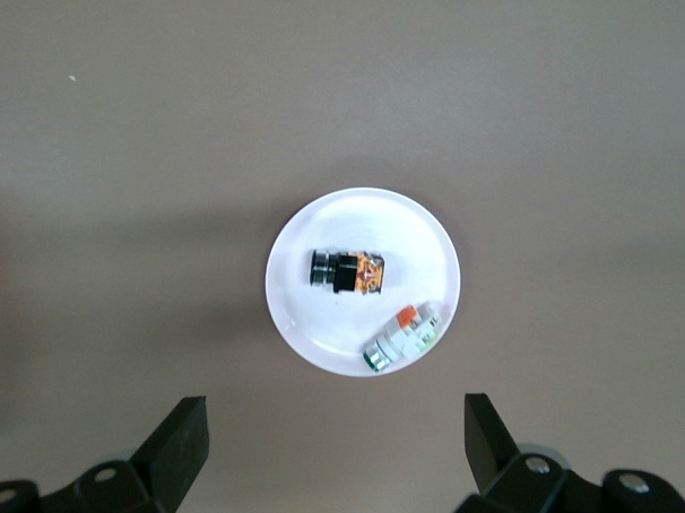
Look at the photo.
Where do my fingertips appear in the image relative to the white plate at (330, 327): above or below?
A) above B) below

B

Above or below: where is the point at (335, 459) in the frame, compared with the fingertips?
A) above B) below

B

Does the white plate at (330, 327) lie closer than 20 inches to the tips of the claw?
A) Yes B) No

A

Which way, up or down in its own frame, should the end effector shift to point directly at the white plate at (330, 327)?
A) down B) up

A

